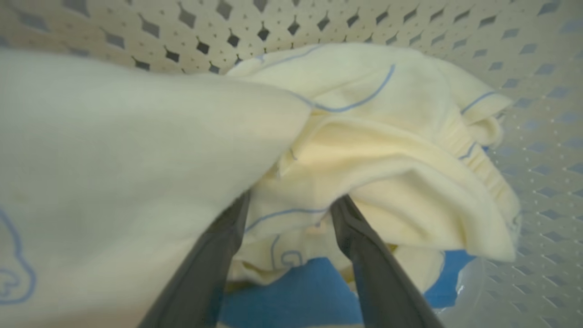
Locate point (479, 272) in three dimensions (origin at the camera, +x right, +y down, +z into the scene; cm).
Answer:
(12.2, 7.3, 13.9)

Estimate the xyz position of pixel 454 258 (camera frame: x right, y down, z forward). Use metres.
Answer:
(0.103, 0.063, 0.138)

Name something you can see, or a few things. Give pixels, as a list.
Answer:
- clothes (387, 137)

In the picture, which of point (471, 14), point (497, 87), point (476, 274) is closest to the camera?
point (471, 14)

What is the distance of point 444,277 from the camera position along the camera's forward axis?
0.455 ft

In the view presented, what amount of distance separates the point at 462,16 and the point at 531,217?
0.348ft

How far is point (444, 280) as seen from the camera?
13.9cm

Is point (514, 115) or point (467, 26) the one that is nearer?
point (467, 26)

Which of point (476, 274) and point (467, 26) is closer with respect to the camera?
point (467, 26)

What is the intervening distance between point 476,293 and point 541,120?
0.114 meters

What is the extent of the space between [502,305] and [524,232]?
50mm

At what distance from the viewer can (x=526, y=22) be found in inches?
2.97

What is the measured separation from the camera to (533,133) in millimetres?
101

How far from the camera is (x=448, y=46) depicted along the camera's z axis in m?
0.093

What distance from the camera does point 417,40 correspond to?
0.298 feet

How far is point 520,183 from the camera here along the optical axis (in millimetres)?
114

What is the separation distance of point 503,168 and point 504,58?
72 mm

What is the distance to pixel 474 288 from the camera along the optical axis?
5.56 inches
